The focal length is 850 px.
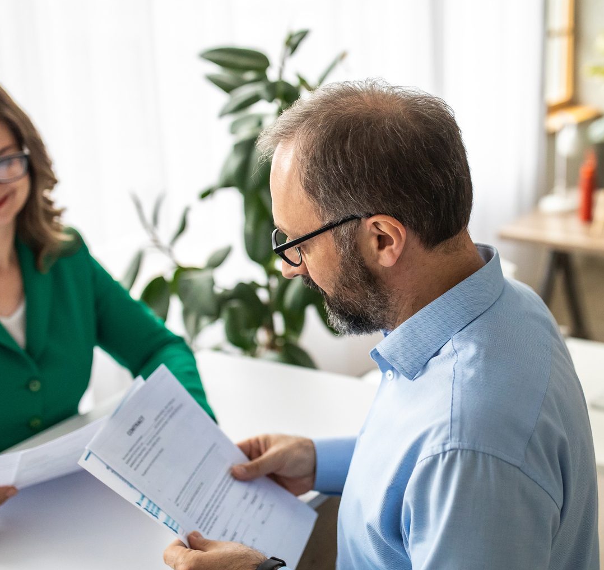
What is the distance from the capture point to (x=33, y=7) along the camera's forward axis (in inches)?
99.5

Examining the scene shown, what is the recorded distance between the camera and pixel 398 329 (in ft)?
3.62

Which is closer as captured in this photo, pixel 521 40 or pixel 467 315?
pixel 467 315

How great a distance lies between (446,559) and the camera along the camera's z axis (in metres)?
0.92

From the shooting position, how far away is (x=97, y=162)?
280 centimetres

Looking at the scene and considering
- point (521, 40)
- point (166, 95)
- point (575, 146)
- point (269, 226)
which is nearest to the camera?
point (269, 226)

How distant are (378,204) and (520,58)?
4427mm

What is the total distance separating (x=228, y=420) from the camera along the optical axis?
6.22 ft

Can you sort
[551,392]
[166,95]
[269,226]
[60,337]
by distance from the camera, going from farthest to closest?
[166,95], [269,226], [60,337], [551,392]

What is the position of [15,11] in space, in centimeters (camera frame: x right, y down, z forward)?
(-85, -81, 248)

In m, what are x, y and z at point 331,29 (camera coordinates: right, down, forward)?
(0.13, -1.13, 3.76)

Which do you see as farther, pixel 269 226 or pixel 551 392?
pixel 269 226

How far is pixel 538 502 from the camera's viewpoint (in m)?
0.95

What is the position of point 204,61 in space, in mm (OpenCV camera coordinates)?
(-364, -829, 3147)

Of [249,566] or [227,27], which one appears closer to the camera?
[249,566]

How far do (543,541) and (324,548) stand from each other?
886 mm

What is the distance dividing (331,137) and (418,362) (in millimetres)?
306

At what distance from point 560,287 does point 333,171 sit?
15.6 ft

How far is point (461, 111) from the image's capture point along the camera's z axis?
482cm

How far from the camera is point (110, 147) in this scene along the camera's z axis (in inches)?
113

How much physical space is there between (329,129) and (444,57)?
153 inches

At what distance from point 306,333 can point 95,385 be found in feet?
3.88

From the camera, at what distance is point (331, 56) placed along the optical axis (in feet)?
12.5
